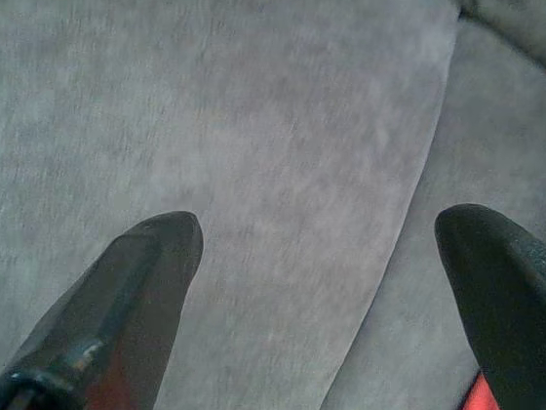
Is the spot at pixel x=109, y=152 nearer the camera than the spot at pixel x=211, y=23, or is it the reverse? the spot at pixel x=109, y=152
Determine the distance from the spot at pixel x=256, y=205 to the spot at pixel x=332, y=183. 6 centimetres
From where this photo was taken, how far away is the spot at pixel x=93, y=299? 6 centimetres
